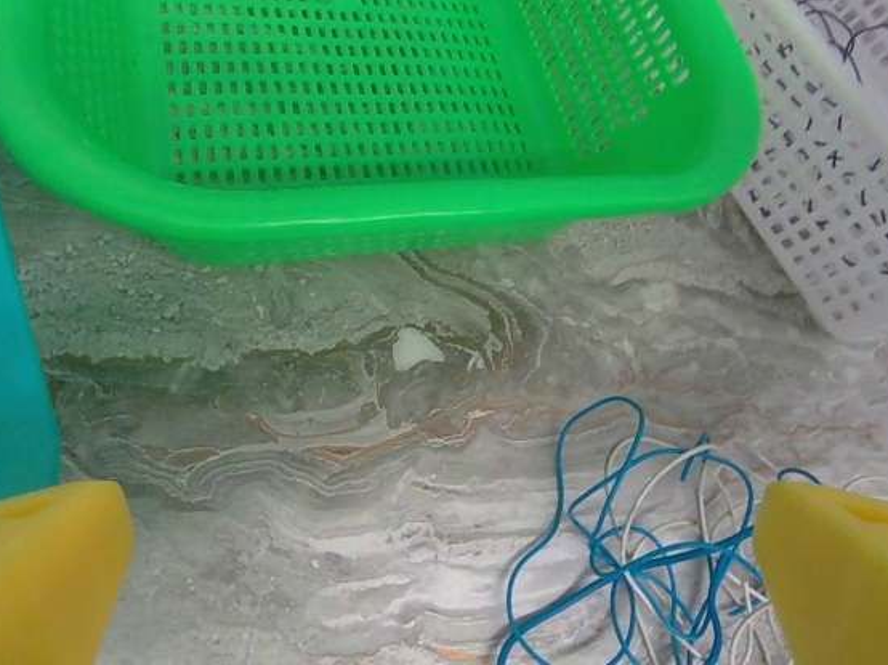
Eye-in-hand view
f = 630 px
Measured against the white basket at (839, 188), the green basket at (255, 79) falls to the left in the image.
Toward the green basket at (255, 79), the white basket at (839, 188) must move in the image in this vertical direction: up.
